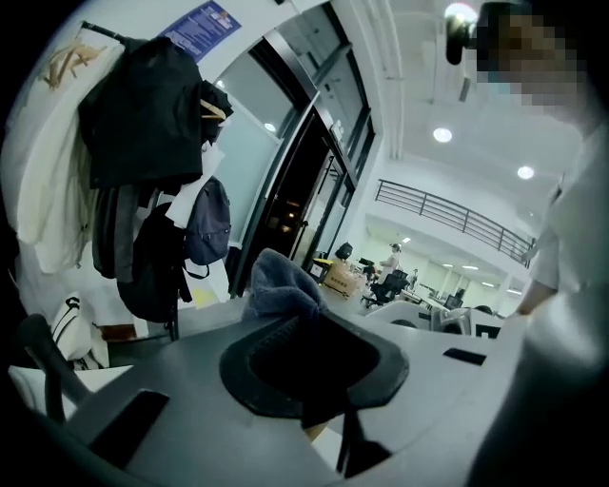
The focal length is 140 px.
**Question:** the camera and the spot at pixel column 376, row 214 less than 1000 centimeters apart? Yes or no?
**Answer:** Yes

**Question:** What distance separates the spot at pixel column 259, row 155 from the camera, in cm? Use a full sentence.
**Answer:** In this image, the depth of the spot at pixel column 259, row 155 is roughly 127.9 centimeters.

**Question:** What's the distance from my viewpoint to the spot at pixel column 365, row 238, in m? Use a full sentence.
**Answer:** Looking through the camera, the spot at pixel column 365, row 238 is about 4.909 meters away.

